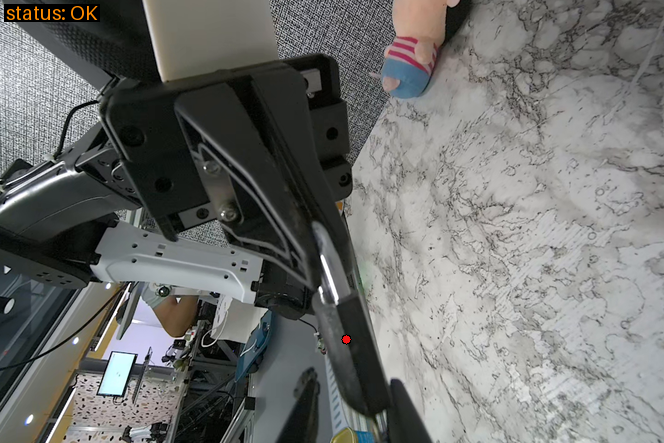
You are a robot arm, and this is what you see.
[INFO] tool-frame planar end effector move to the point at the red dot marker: 1mm to the left and 28mm up
